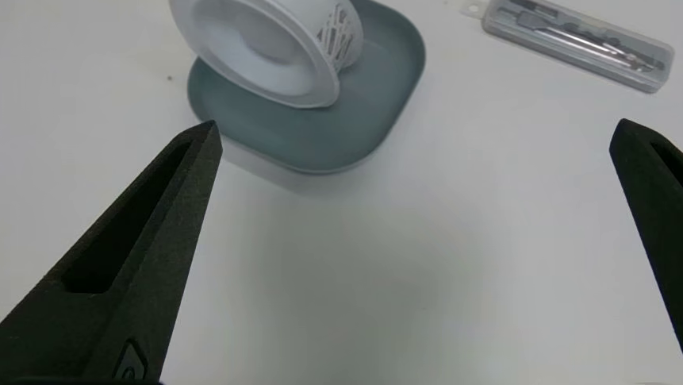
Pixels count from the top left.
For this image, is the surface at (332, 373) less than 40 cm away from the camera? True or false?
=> True
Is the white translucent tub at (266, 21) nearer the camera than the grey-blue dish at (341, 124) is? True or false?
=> True
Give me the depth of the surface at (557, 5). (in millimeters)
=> 356 mm
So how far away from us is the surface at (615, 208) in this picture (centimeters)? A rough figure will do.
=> 31 cm
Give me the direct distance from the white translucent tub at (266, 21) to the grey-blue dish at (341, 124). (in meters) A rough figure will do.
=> 0.09 m
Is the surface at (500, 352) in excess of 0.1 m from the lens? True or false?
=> True
